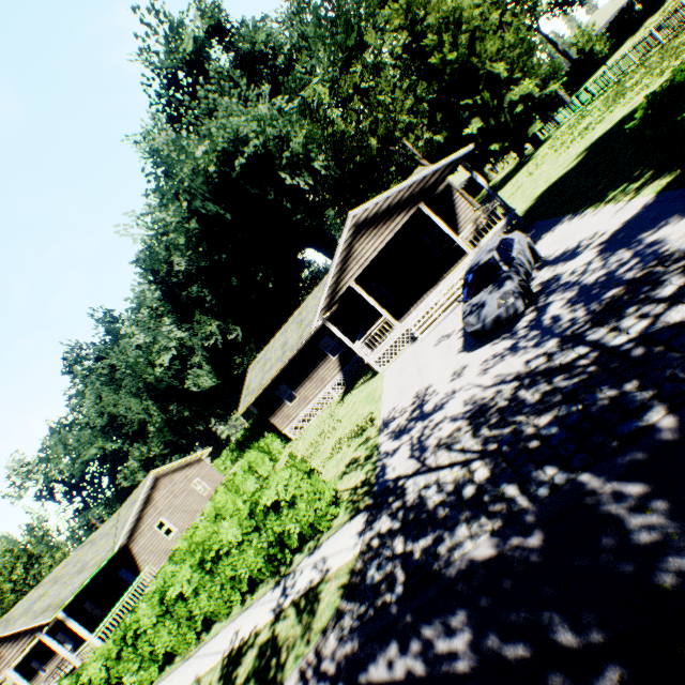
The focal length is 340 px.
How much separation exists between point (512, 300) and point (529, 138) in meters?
36.6

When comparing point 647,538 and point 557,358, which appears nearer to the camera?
point 647,538

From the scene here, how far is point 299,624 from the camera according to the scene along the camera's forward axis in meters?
7.17

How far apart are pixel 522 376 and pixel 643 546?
4.24 meters

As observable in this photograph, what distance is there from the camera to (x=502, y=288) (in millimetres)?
9461

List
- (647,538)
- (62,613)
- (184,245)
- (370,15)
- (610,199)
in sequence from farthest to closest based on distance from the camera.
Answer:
(184,245)
(370,15)
(62,613)
(610,199)
(647,538)

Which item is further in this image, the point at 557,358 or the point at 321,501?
the point at 321,501

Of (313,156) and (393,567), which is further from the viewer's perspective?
(313,156)

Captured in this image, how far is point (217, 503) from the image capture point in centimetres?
1905

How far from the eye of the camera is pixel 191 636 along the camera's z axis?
11.2 m

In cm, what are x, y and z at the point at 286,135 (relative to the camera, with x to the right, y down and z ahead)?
(-490, -1806, 2986)

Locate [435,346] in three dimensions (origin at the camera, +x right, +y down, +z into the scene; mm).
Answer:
(3846, 156, 14227)

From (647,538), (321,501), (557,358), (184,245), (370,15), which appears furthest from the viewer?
(184,245)

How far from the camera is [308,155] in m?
30.8

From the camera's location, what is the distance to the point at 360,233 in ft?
56.2

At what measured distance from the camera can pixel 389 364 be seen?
1864 cm

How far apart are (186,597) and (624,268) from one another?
49.7 ft

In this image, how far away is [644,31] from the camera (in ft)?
116

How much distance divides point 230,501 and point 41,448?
72.9m

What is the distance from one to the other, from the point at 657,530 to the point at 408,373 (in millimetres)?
11162

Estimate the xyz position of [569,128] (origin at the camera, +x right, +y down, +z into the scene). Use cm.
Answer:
(1839, -1726, 2769)

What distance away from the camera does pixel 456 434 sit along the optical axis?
7.81 meters

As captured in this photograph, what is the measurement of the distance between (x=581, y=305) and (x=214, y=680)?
40.6ft
